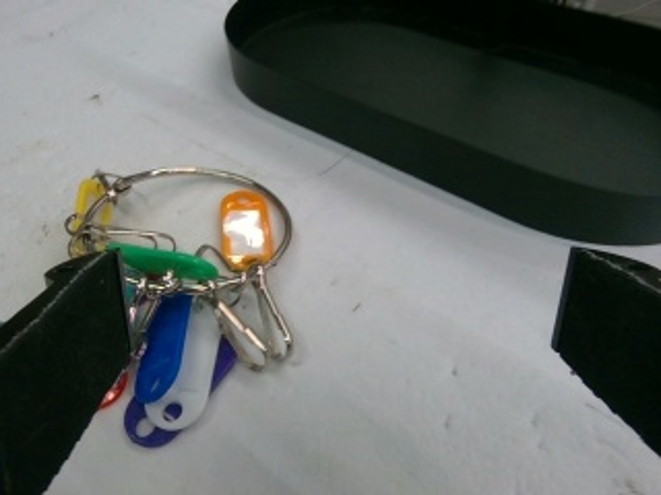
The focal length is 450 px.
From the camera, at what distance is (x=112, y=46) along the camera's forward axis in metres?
0.322

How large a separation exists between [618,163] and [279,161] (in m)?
0.172

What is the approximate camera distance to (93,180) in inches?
7.52

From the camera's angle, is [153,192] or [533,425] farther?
[153,192]

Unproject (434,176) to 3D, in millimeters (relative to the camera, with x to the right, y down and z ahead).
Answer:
(49, -34, 220)

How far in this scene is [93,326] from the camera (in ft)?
0.246

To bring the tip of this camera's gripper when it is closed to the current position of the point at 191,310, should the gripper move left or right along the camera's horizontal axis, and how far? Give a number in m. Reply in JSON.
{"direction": "left", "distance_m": 0.050}

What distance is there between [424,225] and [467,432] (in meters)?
0.091

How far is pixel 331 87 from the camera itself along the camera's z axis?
0.282m

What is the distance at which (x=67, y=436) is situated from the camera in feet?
0.216

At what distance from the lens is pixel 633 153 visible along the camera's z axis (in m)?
0.242

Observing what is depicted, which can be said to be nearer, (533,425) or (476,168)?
(533,425)

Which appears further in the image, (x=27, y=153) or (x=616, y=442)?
(x=27, y=153)

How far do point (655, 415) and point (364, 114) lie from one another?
0.572 ft

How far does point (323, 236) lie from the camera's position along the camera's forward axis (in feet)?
0.668

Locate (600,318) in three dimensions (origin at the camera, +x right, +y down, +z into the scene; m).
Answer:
(0.050, 0.013, 0.087)

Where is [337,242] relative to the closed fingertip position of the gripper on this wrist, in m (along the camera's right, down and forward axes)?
(0.004, -0.009, 0.089)

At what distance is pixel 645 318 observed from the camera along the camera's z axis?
0.256 feet

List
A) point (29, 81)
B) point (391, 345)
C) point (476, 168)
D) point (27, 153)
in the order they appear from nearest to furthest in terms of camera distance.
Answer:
point (391, 345) → point (476, 168) → point (27, 153) → point (29, 81)

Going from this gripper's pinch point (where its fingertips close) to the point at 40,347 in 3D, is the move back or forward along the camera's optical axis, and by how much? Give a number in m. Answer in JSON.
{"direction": "back", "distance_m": 0.052}

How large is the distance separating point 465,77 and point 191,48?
191 mm

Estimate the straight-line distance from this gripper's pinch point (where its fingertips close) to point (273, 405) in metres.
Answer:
0.066

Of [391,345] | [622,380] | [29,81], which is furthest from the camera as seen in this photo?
[29,81]

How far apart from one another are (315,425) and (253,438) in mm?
21

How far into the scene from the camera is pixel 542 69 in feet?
0.965

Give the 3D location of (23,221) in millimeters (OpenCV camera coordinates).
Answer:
(-150, -13, 207)

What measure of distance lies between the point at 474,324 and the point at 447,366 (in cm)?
2.2
